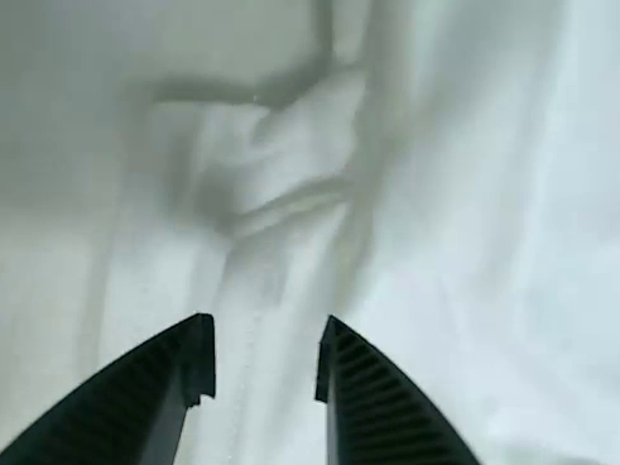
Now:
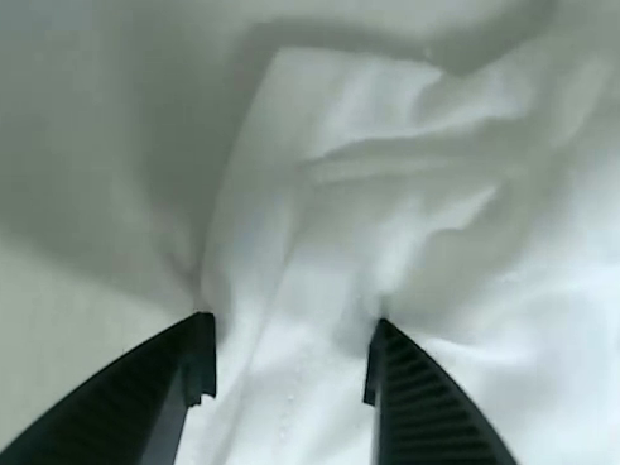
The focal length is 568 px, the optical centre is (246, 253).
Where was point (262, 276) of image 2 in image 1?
[119, 249]
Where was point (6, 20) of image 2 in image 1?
out of view
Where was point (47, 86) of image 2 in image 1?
out of view
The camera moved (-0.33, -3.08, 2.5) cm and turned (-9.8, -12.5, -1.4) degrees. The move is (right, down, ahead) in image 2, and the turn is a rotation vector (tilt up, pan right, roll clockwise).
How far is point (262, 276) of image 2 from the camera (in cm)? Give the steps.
In image 1: (119, 249)
Lens distortion: small
Corrected for the turn = (119, 249) rotated by (9.8, 12.5, 1.4) degrees = (246, 150)
Shift in y = 150 - 276 = -126 px
Pixels from centre = 150 - 253 = -103 px
Depth = (focal length * move down - pixels from centre * move ahead) / shift = (568 * (-3.08) - (-103) * 2.5) / (-126) = (-1749.44 - (-257.5)) / (-126) = -1491.94 / (-126) = 11.8 cm
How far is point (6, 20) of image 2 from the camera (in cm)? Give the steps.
In image 1: out of view, so can't triangulate
Depth ~ 9.7 cm
